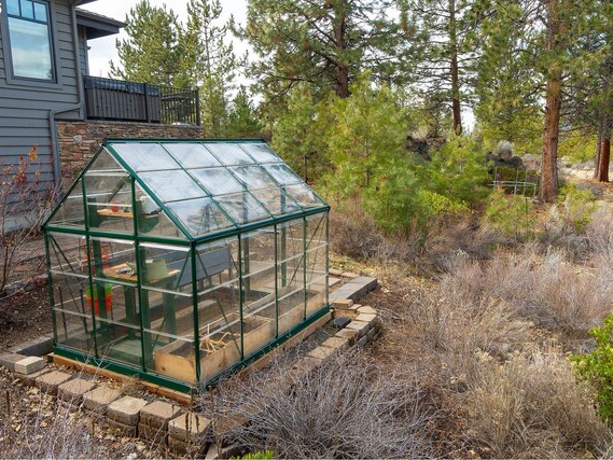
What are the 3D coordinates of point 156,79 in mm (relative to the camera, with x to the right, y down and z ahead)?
(-8649, -8704, 26457)

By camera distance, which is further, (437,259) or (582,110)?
(582,110)

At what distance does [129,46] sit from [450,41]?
1894 centimetres

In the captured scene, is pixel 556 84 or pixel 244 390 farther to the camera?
pixel 556 84

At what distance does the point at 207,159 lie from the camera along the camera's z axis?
5057 mm

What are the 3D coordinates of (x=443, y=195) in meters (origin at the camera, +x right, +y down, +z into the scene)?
(3.31, -0.83, 11.24)

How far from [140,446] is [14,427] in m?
1.11

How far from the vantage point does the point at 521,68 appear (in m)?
12.2

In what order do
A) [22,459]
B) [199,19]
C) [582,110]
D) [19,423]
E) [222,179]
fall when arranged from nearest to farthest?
[22,459]
[19,423]
[222,179]
[582,110]
[199,19]

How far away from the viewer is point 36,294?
6.47m

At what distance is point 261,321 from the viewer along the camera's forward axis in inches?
190

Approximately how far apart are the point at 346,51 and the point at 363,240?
837 centimetres

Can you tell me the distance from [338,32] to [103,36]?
303 inches

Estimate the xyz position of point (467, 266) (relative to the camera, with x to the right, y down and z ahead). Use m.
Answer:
(2.61, 0.60, 7.55)

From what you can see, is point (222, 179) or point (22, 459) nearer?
point (22, 459)

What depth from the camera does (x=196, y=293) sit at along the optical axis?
3.81 m

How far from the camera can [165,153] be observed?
4.68 m

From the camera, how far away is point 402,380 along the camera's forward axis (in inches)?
166

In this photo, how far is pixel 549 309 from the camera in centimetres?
629

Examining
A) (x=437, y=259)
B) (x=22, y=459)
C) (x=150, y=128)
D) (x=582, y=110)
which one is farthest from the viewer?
(x=582, y=110)

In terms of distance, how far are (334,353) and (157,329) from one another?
6.09 feet

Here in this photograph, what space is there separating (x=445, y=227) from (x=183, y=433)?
318 inches

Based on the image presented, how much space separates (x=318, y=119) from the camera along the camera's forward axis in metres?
14.2
